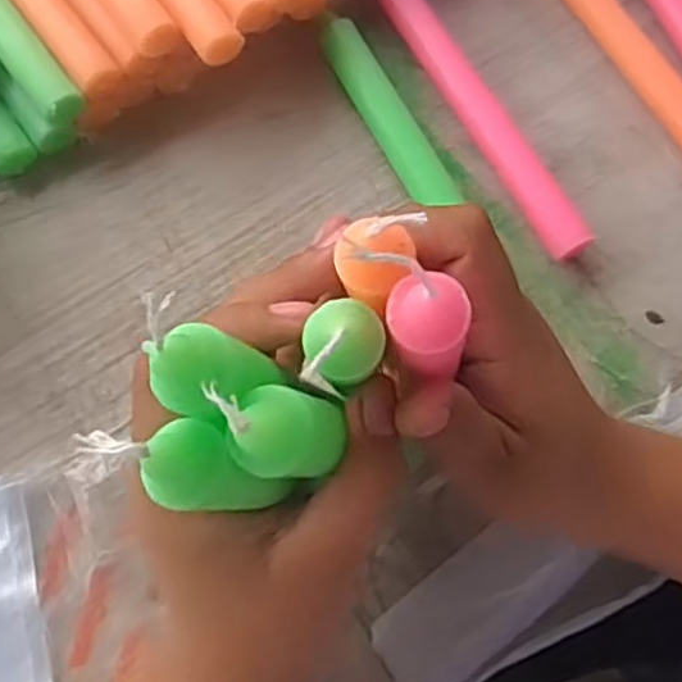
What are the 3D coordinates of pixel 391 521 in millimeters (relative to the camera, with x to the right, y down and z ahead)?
(20, 65, 322)

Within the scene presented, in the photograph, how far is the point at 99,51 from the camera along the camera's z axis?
351 millimetres

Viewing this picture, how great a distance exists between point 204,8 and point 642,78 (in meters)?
0.203

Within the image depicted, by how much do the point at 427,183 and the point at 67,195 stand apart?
0.162 meters

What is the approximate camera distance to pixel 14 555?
32.6cm

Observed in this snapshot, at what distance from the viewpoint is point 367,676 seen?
12.56 inches

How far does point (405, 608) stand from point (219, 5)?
253 millimetres

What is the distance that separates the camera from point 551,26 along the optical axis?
0.375 metres

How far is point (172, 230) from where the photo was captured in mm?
361

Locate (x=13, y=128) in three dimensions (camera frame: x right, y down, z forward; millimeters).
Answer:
(-142, -95, 359)

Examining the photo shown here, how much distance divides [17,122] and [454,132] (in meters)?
0.195

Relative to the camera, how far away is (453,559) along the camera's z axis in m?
0.327

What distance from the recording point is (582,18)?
1.216 feet

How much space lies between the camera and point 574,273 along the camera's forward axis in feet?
1.146

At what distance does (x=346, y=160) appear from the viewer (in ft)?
1.197

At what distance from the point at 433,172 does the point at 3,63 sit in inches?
7.66

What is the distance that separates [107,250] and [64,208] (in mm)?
30

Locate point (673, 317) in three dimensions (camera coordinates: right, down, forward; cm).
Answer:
(14.5, -1.1, 34.3)
